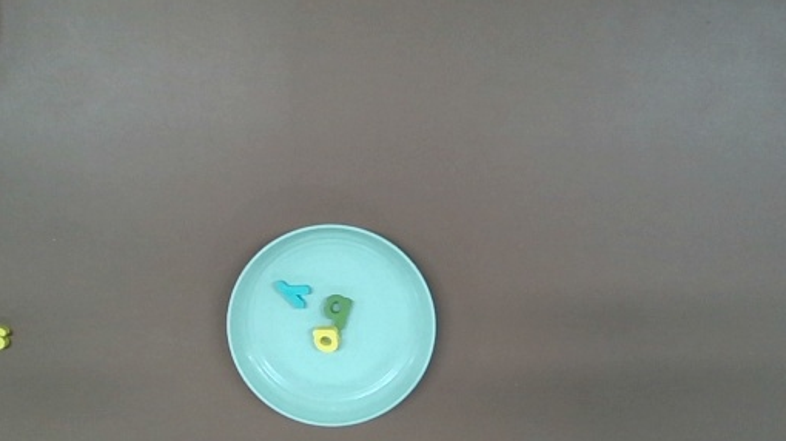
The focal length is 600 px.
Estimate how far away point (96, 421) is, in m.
0.619
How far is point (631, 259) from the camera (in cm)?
56.8
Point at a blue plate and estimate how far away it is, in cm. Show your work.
Position in the image: (327, 366)
Edges: (227, 325), (435, 325)
Apparent span = 435 - 227 = 208 px
Actual span ≈ 19.8 cm
Depth = focal length × actual span / apparent span = 600 × 19.8 / 208 = 57.1 cm
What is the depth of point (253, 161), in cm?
56.4
